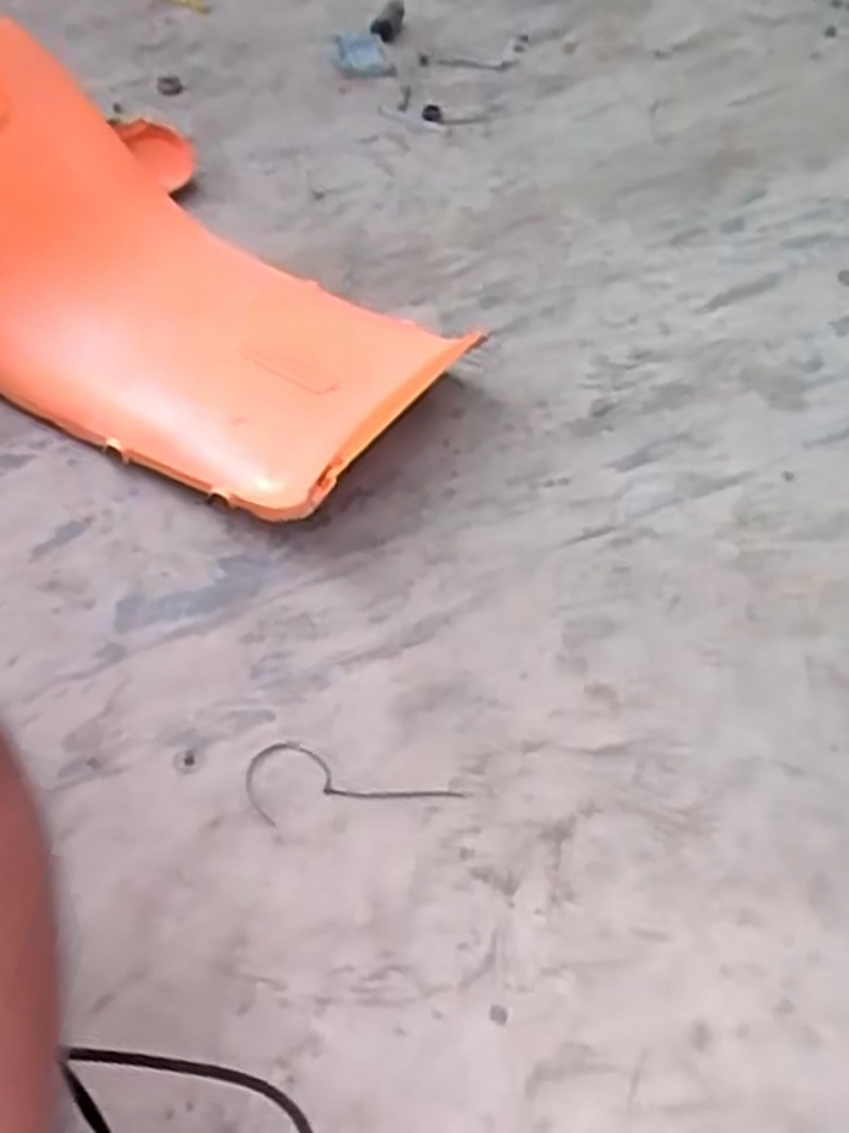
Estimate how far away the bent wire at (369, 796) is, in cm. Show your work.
Opposite edges: (264, 822), (465, 793)
Actual span ≈ 14.6 cm
Span in pixels = √((465 - 264)² + (822 - 793)²) = 203 px
Focal length ≈ 1050 px
Distance from the camera = focal length × actual span / span in pixels = 1050 × 14.6 / 203 = 75.5 cm
